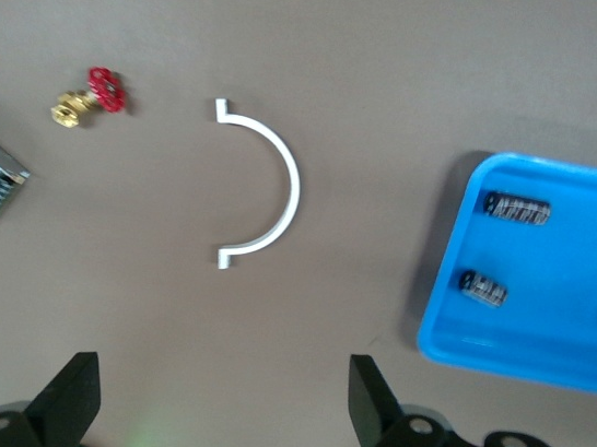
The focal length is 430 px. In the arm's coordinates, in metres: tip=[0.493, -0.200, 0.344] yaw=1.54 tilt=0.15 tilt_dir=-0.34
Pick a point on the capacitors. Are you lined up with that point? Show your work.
Capacitors: pixel (518, 210)
Going straight down, the gripper lands at: (255, 200)
Gap right in the image ≈ 0.294 m
Gap up in the image ≈ -0.009 m
Image right, in the arm's axes = (cos(yaw), sin(yaw)) = (cos(1.54), sin(1.54)) = (0.031, 1.000)
Image up, in the arm's axes = (-sin(yaw), cos(yaw)) = (-1.000, 0.031)
Move = gap right × image right + gap up × image up = 0.294 × (0.031, 1.000) + (-0.009) × (-1.000, 0.031) = (0.018, 0.294) m
Target = tip + move = (0.493, -0.200) + (0.018, 0.294) = (0.511, 0.094) m
Distance to move = √(0.018² + 0.294²) = 0.295 m
Lined up (within 0.02 m)? 0.295 ≥ 0.02, so no
